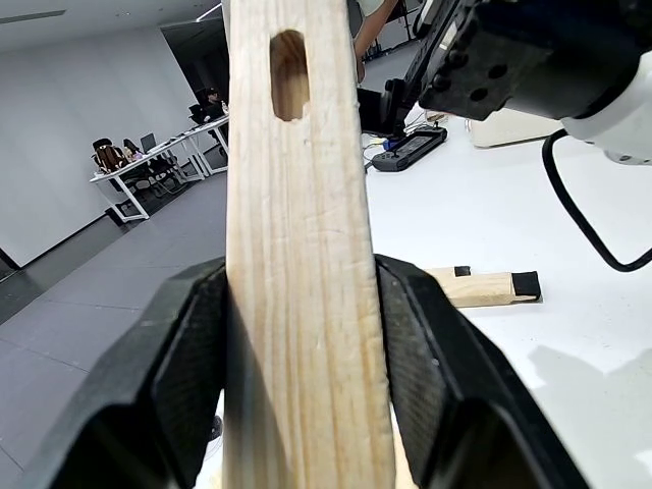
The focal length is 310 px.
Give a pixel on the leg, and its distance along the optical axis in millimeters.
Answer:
(305, 255), 81 millimeters

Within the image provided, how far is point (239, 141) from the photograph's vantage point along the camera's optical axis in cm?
9.1

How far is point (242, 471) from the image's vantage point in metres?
0.071

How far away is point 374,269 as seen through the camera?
80mm

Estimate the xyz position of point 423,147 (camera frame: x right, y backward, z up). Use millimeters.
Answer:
(286, -884, 318)

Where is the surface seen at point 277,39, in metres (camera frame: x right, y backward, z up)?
(-0.014, -0.097, 0.069)

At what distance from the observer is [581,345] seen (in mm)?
299

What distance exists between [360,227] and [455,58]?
96 millimetres

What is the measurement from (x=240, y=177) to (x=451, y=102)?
0.379ft

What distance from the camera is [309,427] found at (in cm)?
7.1

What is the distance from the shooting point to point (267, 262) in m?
0.082

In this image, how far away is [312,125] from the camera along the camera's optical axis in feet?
0.294

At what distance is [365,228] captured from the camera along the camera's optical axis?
0.082 m

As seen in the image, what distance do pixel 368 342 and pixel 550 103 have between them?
16.5cm

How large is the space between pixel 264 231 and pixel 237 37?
64mm
